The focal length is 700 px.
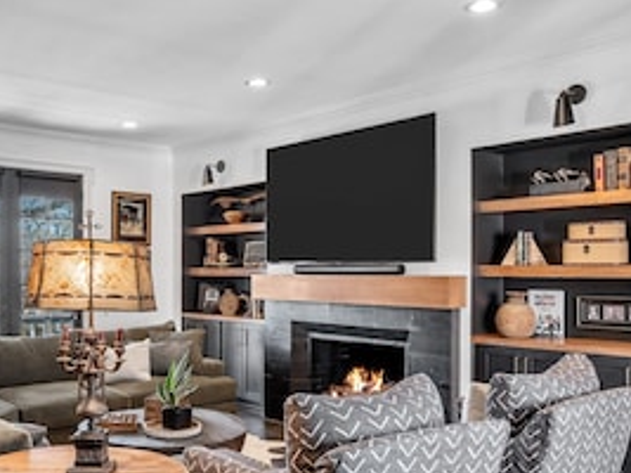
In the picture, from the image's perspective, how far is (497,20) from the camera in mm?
3956

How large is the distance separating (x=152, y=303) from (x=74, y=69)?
2.86 m

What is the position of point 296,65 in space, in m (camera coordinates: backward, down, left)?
(-4.71, -1.12, 0.15)

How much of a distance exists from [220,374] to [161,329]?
0.68 meters

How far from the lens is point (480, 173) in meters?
5.04

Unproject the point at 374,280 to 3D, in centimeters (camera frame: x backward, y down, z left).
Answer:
(-538, 34, -42)

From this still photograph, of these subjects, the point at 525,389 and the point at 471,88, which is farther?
the point at 471,88

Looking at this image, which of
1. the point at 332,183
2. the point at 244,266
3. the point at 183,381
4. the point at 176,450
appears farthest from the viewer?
the point at 244,266

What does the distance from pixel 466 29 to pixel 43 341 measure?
377 cm

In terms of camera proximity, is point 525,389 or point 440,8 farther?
point 440,8

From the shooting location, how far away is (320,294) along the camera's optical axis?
5.80m

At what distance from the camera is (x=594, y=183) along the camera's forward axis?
182 inches

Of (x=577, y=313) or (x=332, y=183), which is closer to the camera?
(x=577, y=313)

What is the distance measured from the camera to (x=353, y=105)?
5745mm

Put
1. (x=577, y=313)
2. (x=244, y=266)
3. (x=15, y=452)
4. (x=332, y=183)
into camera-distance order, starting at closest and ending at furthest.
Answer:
(x=15, y=452)
(x=577, y=313)
(x=332, y=183)
(x=244, y=266)

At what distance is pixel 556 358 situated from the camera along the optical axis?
4.50 meters

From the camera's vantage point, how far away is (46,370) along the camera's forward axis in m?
5.25

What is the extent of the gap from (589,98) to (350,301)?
2.19 meters

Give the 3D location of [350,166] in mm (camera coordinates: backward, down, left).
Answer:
(-5755, -548, -255)

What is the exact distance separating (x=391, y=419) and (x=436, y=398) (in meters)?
0.25

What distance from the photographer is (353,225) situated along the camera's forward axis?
5.70 m

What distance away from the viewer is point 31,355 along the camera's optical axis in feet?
17.1

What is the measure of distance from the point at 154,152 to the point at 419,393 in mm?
5711
